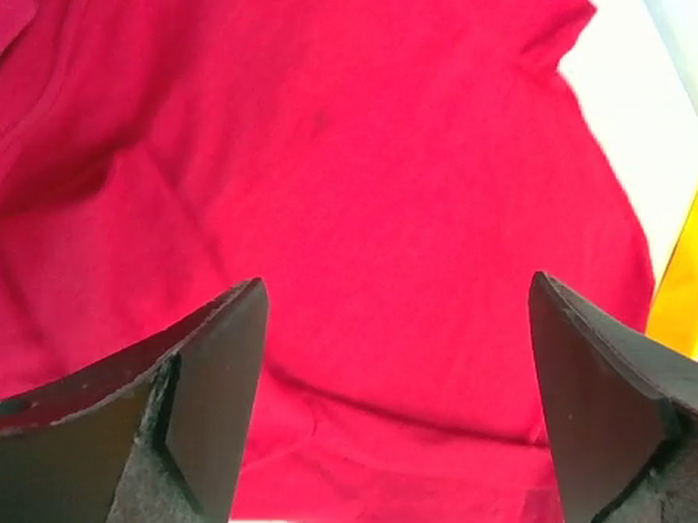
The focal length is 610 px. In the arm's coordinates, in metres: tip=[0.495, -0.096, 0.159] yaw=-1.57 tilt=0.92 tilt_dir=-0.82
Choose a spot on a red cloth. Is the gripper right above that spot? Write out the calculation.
Red cloth: pixel (279, 72)
Going straight down, the gripper lands at: (161, 191)
Error right in the image ≈ 0.055 m
Error up in the image ≈ 0.044 m
Image right, in the arm's axes = (cos(yaw), sin(yaw)) = (cos(-1.57), sin(-1.57)) = (0.001, -1.000)
Image up, in the arm's axes = (-sin(yaw), cos(yaw)) = (1.000, 0.001)
Move = error right × image right + error up × image up = 0.055 × (0.001, -1.000) + 0.044 × (1.000, 0.001) = (0.044, -0.055) m
Target = tip + move = (0.495, -0.096) + (0.044, -0.055) = (0.539, -0.151) m
Length of the move = √(0.044² + (-0.055)²) = 0.070 m
Lined up (within 0.02 m)? 0.070 ≥ 0.02, so no
